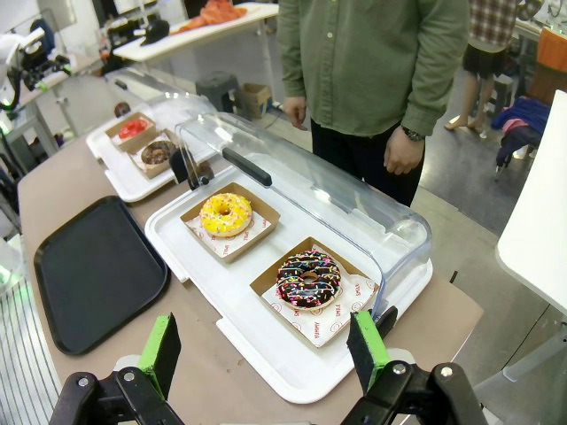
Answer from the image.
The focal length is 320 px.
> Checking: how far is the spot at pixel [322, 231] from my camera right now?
~0.554 m
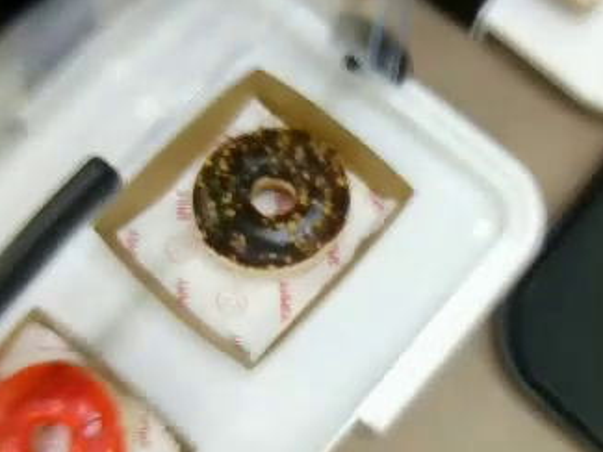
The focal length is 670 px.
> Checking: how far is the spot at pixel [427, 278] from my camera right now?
~0.403 m
